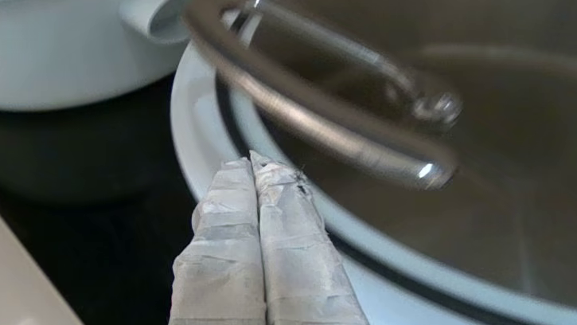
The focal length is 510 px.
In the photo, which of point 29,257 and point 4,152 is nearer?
point 29,257

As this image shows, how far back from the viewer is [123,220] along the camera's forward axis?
0.336 metres

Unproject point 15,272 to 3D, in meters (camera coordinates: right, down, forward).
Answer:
(-0.175, 0.070, 0.303)

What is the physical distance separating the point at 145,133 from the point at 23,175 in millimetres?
101

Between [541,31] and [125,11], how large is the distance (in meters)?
0.286

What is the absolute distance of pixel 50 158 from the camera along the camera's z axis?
1.272ft

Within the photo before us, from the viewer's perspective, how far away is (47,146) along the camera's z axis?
398mm

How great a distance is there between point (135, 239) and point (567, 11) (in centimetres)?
31.3

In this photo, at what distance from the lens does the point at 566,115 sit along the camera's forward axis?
35.2cm

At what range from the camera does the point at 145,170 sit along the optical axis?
1.233 feet

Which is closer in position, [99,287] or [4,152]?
[99,287]

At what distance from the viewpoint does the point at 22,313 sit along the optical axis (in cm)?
28.0

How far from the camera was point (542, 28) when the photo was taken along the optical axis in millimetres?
367

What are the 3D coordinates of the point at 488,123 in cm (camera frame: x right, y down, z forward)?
(12.7, -2.4, 35.8)

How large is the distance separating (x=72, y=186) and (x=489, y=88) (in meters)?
0.299

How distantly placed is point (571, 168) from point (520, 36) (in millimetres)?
98

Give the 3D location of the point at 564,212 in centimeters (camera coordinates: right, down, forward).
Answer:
(15.3, 2.9, 31.2)

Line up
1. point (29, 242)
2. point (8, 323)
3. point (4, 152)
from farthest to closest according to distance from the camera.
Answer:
1. point (4, 152)
2. point (29, 242)
3. point (8, 323)

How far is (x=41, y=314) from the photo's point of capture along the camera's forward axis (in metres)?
0.279

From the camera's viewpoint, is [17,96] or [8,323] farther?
[17,96]

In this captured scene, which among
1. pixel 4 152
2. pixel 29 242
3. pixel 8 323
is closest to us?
pixel 8 323

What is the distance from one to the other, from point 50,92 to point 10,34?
0.056 metres

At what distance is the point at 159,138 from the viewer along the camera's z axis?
0.407m
